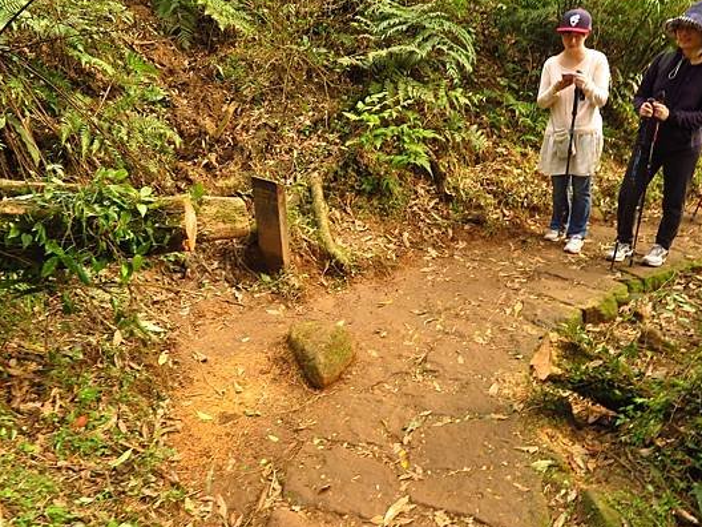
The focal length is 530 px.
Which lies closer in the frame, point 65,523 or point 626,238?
point 65,523

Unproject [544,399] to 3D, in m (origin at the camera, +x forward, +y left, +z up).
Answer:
(3.23, -1.18, -0.83)

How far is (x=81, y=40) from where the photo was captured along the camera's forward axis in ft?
15.3

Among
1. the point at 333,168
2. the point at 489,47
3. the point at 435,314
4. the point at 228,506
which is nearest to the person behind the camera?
the point at 228,506

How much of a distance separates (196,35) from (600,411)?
6.08 m

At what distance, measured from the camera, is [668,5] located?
663cm

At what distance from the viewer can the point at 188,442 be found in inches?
122

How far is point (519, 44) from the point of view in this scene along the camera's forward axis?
289 inches

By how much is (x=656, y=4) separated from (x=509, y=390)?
5.75 m

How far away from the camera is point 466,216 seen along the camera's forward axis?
19.1 feet

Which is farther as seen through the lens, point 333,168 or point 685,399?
point 333,168

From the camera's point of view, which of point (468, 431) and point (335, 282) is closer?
point (468, 431)

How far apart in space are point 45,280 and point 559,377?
3020mm

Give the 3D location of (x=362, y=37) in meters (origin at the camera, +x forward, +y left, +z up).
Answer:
(6.64, -0.14, 2.85)

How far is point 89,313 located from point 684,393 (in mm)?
3576

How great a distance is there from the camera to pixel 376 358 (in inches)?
153

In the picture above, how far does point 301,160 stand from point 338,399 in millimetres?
3050

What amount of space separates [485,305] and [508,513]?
214 cm

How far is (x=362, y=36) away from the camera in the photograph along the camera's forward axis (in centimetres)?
647

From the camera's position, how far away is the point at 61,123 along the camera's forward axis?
4.25 meters

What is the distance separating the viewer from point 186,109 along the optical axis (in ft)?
18.8

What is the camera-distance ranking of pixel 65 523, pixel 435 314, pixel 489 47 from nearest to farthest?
pixel 65 523
pixel 435 314
pixel 489 47

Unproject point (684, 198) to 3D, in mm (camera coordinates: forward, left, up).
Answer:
(4756, -2989, 580)
